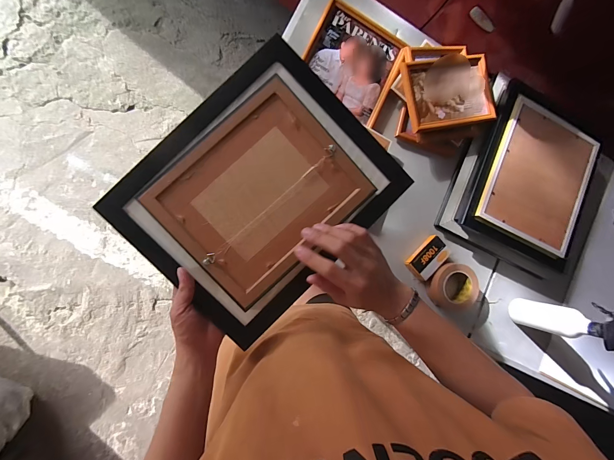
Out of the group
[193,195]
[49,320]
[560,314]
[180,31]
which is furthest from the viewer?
[180,31]

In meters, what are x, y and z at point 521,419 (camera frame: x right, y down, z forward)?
(0.227, 0.201, 0.312)

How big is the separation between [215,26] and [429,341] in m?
1.61

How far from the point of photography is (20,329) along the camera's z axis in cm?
120.5

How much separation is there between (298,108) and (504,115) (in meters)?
0.63

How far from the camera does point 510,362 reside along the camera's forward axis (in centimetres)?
81.8

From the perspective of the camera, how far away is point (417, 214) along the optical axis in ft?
2.57

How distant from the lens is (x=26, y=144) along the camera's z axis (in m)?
1.22

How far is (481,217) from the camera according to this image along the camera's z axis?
70.9 cm

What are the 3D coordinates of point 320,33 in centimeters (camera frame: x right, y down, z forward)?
(3.4, -47.7, 71.3)

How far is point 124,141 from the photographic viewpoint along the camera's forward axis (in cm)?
131.1

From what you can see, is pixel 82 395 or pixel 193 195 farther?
pixel 82 395

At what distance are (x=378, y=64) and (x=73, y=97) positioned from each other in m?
1.30

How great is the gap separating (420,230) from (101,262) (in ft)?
4.14

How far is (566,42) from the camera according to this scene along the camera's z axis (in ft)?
3.15

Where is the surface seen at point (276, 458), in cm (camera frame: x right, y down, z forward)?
(-2.6, 19.6, 25.2)

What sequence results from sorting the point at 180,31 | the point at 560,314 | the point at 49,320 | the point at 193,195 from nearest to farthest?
the point at 193,195, the point at 560,314, the point at 49,320, the point at 180,31

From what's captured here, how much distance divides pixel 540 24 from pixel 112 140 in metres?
1.71

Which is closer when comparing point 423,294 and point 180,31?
point 423,294

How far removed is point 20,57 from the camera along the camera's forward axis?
1.24 meters

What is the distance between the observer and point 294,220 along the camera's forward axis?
1.382 ft

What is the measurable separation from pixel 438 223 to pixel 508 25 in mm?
864

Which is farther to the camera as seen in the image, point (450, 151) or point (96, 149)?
point (96, 149)
